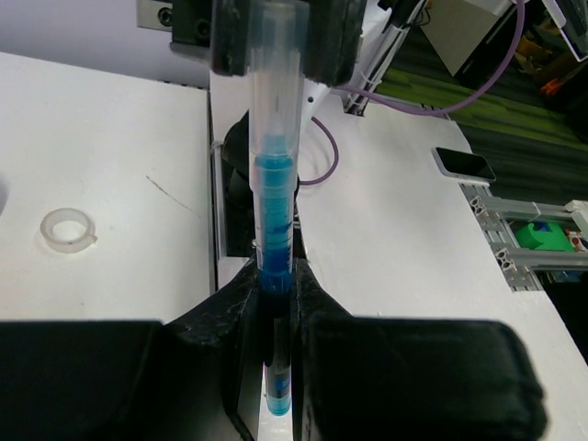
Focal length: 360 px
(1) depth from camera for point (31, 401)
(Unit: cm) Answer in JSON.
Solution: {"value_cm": 2.9}
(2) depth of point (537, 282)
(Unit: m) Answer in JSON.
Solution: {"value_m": 0.663}
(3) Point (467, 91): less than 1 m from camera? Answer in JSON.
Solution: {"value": false}
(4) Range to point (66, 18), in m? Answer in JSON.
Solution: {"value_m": 0.556}
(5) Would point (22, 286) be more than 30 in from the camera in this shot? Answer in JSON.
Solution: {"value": false}
